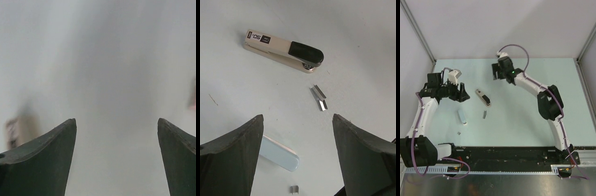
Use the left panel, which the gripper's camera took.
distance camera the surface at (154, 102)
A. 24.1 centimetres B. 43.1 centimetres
A. 24.1 centimetres
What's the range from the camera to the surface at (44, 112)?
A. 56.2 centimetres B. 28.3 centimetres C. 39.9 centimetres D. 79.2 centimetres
B. 28.3 centimetres
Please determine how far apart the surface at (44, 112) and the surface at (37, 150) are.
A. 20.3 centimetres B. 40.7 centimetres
A. 20.3 centimetres
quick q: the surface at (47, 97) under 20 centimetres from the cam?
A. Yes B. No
B. No
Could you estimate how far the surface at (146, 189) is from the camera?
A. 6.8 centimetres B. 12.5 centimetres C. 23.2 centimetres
C. 23.2 centimetres
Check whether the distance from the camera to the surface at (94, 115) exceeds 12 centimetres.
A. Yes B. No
A. Yes
